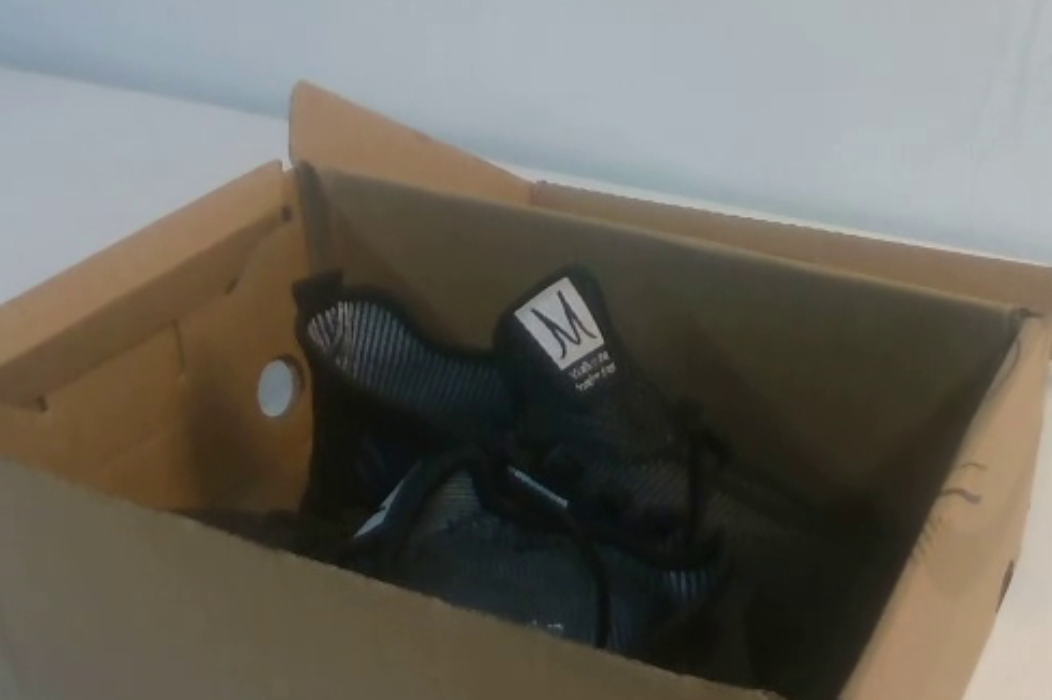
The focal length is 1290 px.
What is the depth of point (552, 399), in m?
0.443
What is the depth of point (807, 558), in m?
0.429
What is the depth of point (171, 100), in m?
1.004
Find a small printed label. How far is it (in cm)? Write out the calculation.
Location: (559, 317)
Edge pixels: (539, 293), (582, 358)
Apparent size = √((582 - 539)² + (358 - 293)²) = 78 px
Physical size ≈ 2.7 cm
Depth = focal length × physical size / apparent size = 1290 × 2.7 / 78 = 44.7 cm
